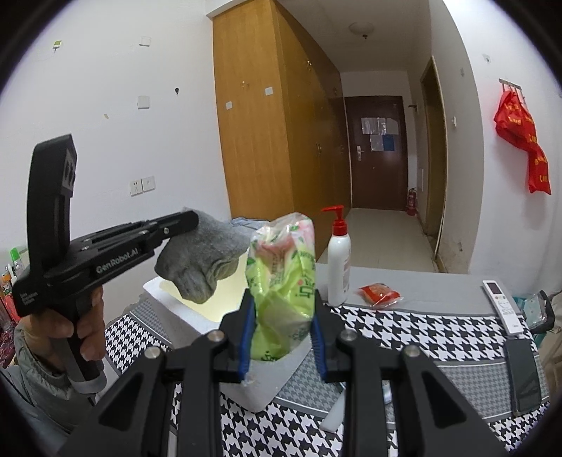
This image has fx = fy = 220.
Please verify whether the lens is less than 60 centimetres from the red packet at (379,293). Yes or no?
Yes
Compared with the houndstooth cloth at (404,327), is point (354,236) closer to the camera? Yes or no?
No
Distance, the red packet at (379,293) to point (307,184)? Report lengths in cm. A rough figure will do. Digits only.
145
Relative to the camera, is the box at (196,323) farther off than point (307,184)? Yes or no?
No
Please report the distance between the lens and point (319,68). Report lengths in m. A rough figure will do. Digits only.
1.93
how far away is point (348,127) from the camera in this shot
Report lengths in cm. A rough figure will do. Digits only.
328
